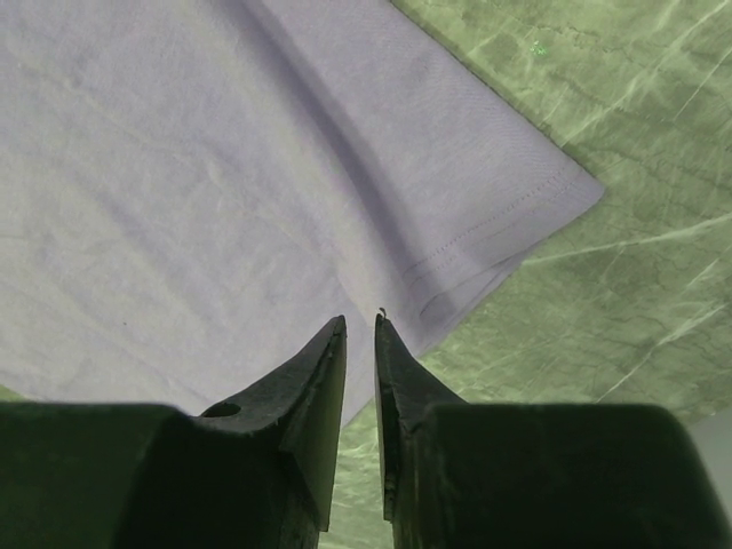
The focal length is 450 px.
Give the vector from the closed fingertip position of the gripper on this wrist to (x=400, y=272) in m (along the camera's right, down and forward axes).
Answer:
(0.018, -0.018, 0.066)

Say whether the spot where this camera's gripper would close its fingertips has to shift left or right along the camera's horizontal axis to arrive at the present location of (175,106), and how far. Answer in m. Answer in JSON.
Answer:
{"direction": "left", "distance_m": 0.079}

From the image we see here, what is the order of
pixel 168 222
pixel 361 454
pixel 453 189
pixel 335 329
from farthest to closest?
pixel 361 454 > pixel 168 222 > pixel 453 189 > pixel 335 329

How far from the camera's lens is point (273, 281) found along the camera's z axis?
233mm

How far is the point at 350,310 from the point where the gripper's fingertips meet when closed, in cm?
8.6

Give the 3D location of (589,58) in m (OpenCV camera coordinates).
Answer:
(0.075, -0.074, 0.155)

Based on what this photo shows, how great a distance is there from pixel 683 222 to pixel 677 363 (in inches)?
3.11

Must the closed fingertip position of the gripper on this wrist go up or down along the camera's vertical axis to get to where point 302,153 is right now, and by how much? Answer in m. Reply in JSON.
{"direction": "up", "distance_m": 0.069}

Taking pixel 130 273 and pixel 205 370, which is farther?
pixel 205 370

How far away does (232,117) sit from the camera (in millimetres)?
188

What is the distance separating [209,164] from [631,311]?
0.20 m

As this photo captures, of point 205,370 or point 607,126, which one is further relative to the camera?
point 205,370

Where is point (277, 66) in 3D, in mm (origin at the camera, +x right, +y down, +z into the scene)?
(-38, -80, 174)

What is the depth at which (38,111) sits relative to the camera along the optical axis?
201mm

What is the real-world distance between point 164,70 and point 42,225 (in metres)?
0.12

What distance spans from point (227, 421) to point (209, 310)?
0.20m

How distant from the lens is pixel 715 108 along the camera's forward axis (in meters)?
0.16

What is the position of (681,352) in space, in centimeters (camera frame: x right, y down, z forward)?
(14.8, 3.9, 21.6)

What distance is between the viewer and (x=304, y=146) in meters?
0.19

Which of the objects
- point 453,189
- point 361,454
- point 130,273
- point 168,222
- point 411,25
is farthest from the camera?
point 361,454

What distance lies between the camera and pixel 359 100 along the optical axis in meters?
0.17

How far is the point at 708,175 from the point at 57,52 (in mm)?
264

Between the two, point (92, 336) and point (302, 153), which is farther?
point (92, 336)

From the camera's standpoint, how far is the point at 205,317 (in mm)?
255

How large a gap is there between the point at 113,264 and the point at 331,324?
0.17 meters

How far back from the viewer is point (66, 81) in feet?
0.62

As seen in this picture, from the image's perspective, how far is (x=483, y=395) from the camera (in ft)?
0.83
